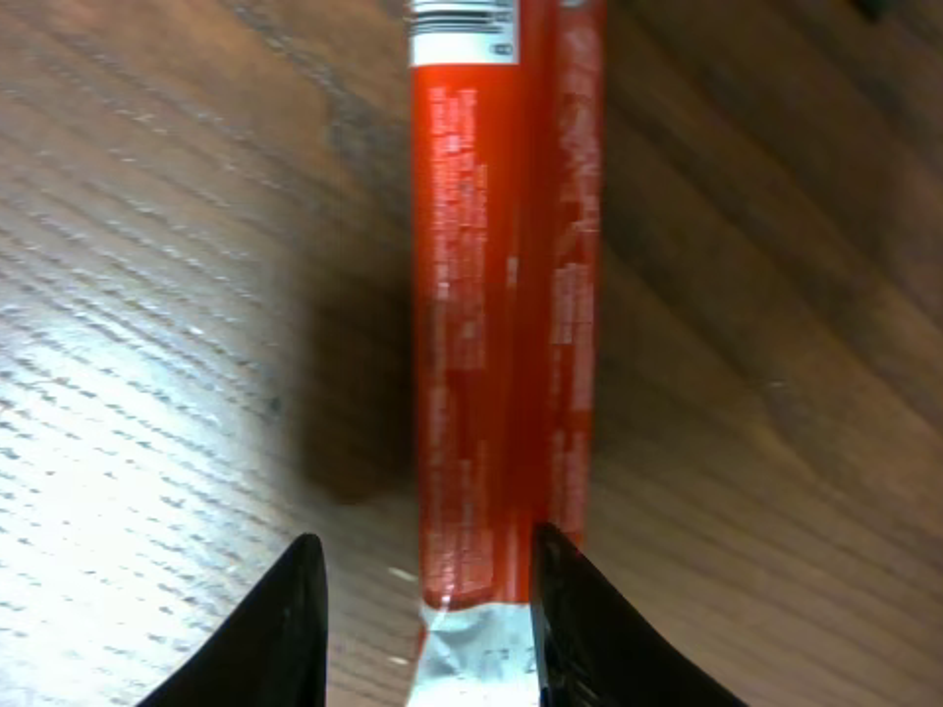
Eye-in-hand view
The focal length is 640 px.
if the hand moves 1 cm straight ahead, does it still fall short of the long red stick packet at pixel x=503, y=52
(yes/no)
Yes
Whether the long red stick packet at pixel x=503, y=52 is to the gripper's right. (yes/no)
Yes
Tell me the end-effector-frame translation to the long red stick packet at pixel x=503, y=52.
1.3 cm to the right; 7.2 cm up; 2.8 cm forward
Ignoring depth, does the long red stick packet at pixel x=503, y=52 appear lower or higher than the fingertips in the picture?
Higher
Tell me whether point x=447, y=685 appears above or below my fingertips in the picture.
Below
